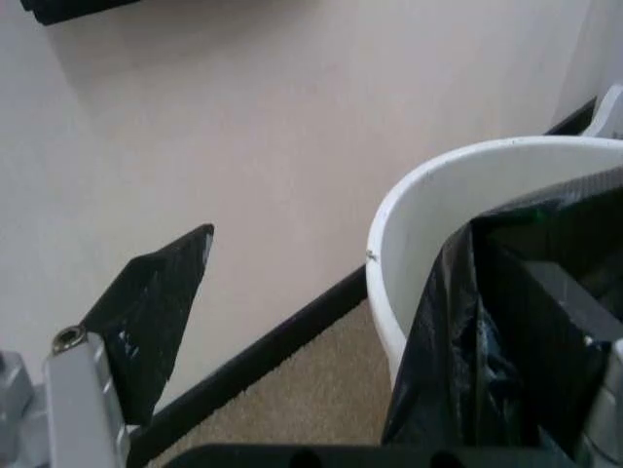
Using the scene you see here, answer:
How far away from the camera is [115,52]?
0.291 metres

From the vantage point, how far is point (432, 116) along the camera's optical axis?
53.8cm

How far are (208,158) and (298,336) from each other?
27.0 cm

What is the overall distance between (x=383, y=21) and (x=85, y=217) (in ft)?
1.331

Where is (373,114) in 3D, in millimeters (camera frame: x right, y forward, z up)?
(94, 472, 137)

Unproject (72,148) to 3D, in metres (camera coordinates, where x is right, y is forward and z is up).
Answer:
(-0.227, 0.295, 0.063)

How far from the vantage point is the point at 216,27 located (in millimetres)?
329

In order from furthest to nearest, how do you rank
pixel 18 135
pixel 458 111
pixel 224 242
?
pixel 458 111 → pixel 224 242 → pixel 18 135

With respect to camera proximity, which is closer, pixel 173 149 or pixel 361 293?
pixel 173 149

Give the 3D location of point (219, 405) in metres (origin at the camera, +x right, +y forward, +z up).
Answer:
(-0.141, 0.483, -0.195)

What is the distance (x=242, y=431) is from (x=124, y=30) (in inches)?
15.82

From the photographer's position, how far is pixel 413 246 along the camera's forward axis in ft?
0.939

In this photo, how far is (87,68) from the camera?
0.930 ft

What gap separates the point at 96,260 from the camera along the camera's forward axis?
33.7 centimetres

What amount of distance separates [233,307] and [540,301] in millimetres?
410

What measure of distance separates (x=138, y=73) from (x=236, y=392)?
0.361 m

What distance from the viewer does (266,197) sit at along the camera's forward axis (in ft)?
1.394

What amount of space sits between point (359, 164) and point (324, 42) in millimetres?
149

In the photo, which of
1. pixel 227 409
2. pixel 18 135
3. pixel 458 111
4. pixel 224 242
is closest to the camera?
pixel 18 135

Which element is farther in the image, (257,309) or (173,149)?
(257,309)

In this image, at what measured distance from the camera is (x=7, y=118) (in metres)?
0.265

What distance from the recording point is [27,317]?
1.042 feet

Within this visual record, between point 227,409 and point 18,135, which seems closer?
point 18,135
